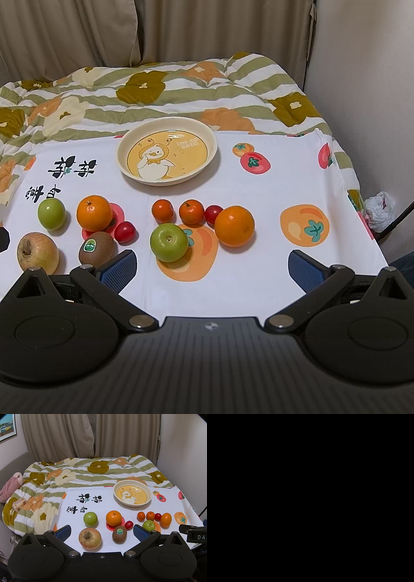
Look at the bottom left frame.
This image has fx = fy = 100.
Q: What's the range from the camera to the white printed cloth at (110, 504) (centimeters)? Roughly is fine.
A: 44 cm
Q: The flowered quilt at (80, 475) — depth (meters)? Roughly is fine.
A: 0.96 m
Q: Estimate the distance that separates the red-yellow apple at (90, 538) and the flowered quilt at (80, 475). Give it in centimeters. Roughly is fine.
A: 81 cm
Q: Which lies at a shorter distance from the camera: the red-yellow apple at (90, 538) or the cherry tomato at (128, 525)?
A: the red-yellow apple
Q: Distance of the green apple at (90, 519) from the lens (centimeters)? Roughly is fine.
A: 34 cm
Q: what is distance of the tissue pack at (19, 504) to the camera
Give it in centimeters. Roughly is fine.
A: 63 cm
